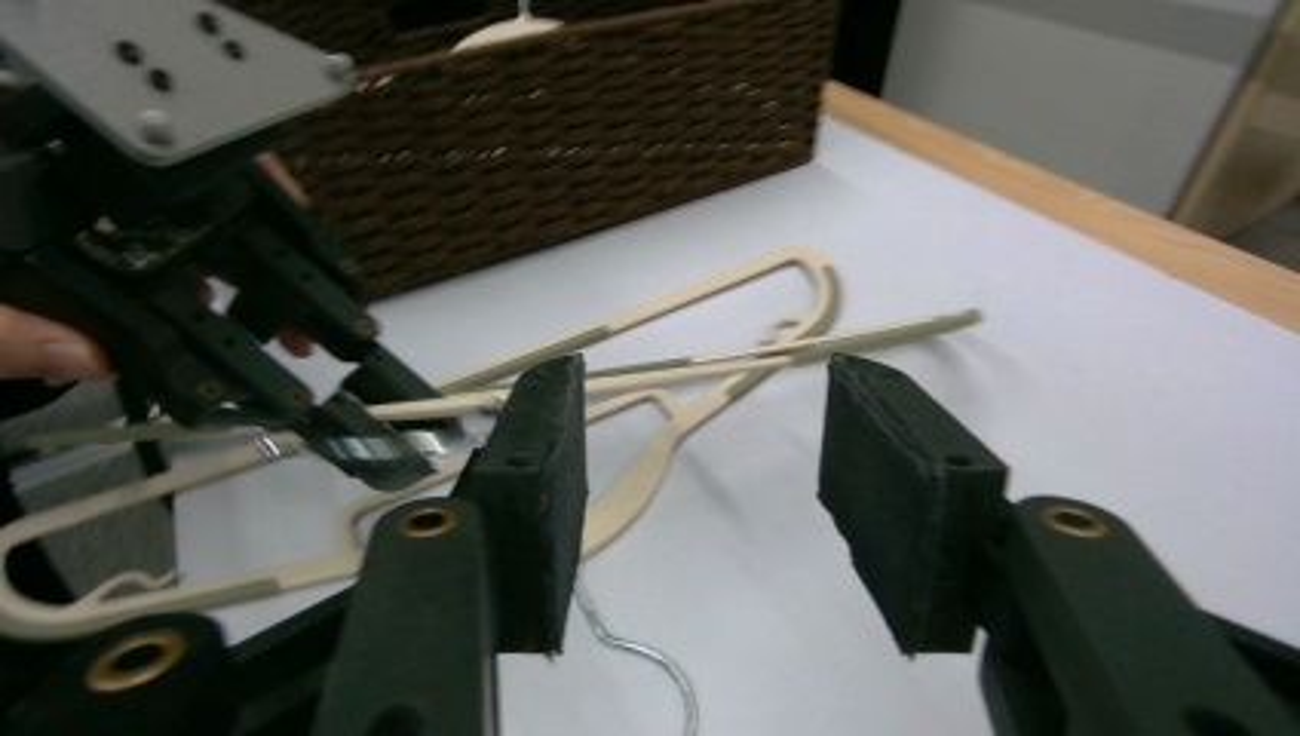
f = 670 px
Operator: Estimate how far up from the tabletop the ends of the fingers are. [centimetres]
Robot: 14.4 centimetres.
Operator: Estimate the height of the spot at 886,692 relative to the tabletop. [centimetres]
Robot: 0.0 centimetres.
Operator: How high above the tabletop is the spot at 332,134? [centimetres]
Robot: 9.9 centimetres.
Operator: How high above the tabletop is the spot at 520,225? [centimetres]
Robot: 2.5 centimetres.
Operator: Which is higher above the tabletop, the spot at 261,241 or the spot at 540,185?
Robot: The spot at 261,241.
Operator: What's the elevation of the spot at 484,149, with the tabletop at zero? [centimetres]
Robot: 7.3 centimetres.
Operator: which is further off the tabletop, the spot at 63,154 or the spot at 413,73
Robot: The spot at 63,154.
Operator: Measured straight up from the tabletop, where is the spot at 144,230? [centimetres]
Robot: 14.0 centimetres.
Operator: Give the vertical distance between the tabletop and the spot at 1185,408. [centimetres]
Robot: 0.0 centimetres.
